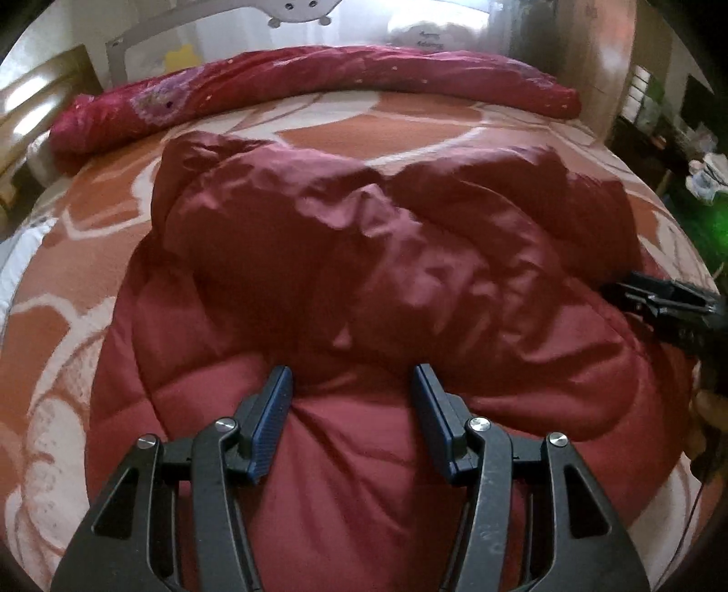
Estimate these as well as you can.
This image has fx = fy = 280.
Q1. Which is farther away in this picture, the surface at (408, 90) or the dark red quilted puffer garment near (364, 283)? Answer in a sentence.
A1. The surface at (408, 90) is farther.

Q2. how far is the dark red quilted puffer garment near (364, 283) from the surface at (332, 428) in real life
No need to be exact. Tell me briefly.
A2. 0.06 m or so.

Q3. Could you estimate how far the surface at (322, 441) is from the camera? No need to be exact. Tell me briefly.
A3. Approximately 0.10 m.

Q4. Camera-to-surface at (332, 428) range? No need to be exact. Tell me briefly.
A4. Approximately 0.10 m.

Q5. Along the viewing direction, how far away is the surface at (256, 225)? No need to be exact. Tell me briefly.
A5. Somewhere near 0.12 m.

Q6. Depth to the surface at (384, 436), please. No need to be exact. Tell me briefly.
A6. 0.10 m.

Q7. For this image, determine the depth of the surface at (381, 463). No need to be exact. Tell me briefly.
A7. 0.09 m from the camera.

